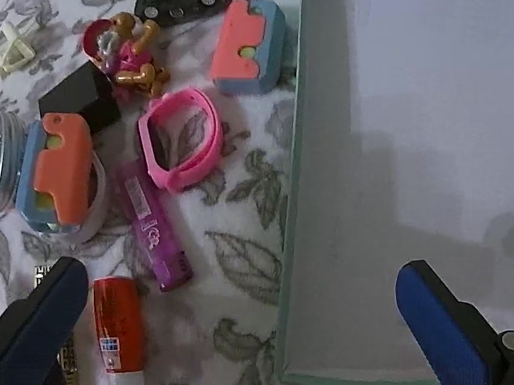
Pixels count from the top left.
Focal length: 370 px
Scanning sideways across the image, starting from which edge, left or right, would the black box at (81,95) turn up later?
Right
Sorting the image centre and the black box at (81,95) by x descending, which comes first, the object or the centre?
The centre
